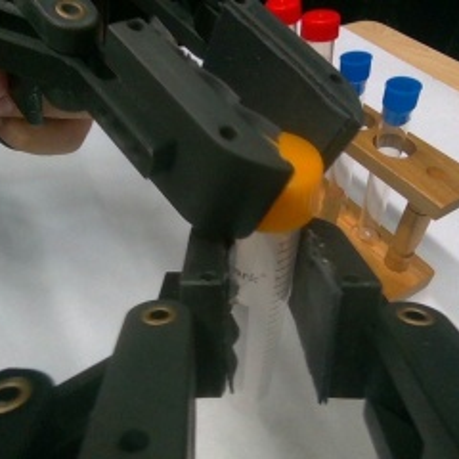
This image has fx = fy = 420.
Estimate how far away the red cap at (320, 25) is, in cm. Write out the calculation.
True size ≈ 2.0 cm
Opposite edges: (301, 25), (339, 25)
Apparent size = 339 - 301 = 38 px
Depth = focal length · true size / apparent size = 420 · 2.0 / 38 = 22.1 cm
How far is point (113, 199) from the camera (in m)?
0.32
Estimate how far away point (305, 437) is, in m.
0.20
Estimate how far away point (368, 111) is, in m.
0.24
